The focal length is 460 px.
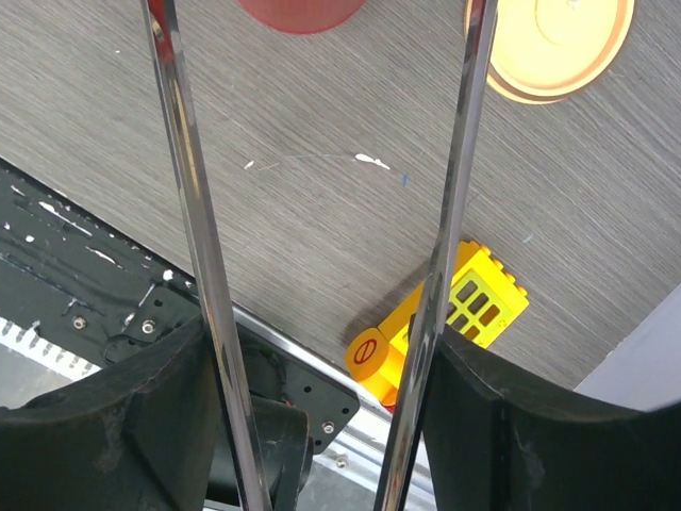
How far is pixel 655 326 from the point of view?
41.5cm

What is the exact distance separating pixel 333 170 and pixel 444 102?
3.66 inches

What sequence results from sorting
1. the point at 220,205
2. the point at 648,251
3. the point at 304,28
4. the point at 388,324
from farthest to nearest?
the point at 648,251
the point at 388,324
the point at 220,205
the point at 304,28

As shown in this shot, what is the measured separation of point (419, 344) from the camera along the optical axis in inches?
5.11

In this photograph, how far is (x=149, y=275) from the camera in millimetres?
349

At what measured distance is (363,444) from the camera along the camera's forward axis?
422 millimetres

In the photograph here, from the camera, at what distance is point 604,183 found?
14.48 inches

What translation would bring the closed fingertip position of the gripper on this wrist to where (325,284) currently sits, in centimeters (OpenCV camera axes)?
(-0.6, 0.4, 22.0)

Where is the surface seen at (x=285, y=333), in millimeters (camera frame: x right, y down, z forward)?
(-46, 65, 379)

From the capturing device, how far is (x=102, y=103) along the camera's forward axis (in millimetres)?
308

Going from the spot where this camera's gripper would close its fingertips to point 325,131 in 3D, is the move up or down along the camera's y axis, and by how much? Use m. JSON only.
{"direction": "up", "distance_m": 0.109}

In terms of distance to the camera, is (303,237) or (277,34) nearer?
(277,34)

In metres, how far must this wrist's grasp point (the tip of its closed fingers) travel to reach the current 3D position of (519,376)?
0.073

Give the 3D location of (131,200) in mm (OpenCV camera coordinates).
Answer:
(-152, -40, 330)

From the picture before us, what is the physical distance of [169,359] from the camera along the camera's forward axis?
96 mm

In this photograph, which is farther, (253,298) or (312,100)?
(253,298)

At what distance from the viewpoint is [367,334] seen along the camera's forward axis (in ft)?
1.227

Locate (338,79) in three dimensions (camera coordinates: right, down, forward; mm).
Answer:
(-1, -122, 321)

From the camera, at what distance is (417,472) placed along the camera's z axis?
17.07 inches

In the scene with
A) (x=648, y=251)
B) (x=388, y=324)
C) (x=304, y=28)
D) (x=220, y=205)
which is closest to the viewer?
(x=304, y=28)

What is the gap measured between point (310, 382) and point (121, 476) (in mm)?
325

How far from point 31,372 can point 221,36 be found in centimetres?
29.9

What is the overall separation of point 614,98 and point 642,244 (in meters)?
0.125

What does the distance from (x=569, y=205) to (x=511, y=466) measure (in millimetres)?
349

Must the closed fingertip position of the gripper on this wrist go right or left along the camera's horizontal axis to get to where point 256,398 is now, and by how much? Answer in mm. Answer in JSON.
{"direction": "left", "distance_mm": 44}

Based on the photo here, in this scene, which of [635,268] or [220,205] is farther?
[635,268]

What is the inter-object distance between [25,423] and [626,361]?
483mm
